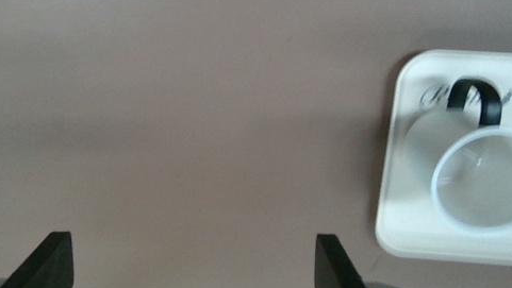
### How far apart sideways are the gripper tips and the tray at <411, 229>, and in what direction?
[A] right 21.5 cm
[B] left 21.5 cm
[A] right 21.5 cm

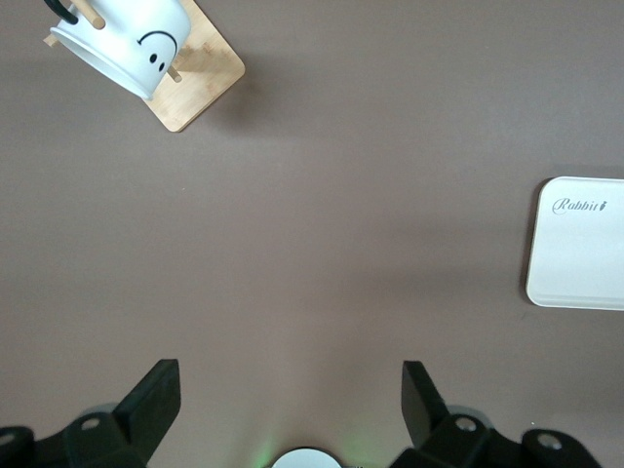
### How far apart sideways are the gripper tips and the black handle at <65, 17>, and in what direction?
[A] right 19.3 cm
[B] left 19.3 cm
[B] left 19.3 cm

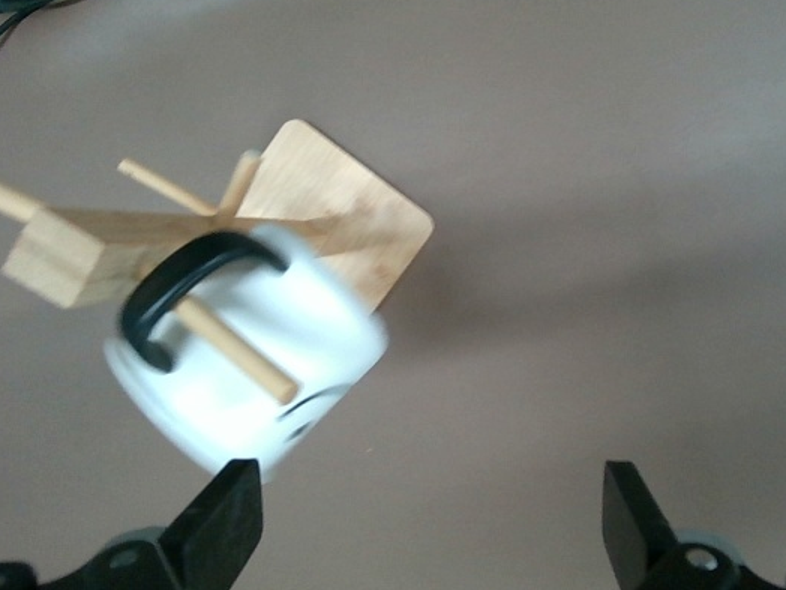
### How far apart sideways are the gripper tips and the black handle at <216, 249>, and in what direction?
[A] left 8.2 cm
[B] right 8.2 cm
[A] left 8.2 cm

